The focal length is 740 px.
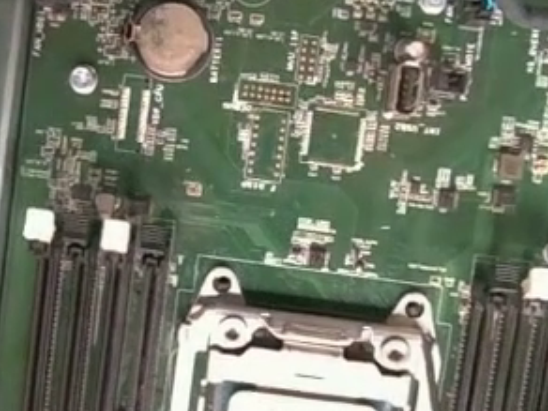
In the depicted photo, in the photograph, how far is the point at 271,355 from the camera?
0.214m

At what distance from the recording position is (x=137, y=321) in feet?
0.711

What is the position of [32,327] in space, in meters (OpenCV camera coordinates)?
(-0.070, 0.035, 0.215)

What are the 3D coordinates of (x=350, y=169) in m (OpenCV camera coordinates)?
(0.022, -0.010, 0.216)

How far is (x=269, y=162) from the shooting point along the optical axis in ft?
0.706

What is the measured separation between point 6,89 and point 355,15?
0.329 ft

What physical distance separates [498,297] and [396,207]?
0.126ft

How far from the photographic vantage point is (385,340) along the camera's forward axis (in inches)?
8.45

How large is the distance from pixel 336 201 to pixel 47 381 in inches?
3.94

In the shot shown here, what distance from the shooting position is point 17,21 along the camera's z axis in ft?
0.666

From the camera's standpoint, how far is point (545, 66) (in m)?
0.214

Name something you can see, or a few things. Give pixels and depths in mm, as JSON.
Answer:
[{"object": "green motherboard", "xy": [346, 130], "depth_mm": 215}]

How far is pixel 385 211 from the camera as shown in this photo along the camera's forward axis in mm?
217

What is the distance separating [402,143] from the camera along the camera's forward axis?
0.215m

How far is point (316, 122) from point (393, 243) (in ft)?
0.137
